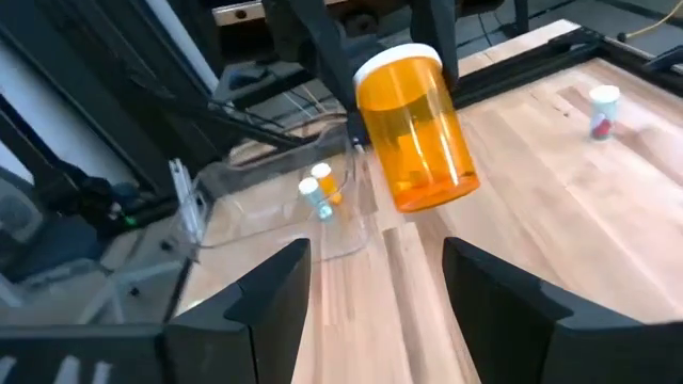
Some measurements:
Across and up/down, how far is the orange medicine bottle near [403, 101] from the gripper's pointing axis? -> Right 1.2 cm, up 4.0 cm.
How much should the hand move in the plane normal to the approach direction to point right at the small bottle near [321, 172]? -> Left 5.1 cm, down 9.6 cm.
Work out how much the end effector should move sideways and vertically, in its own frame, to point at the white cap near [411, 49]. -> Right 1.6 cm, up 6.1 cm.
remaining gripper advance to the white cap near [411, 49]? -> 6.2 cm.
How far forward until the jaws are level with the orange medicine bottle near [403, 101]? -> 5.2 cm.
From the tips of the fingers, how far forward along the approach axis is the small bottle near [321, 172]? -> 38.9 cm.
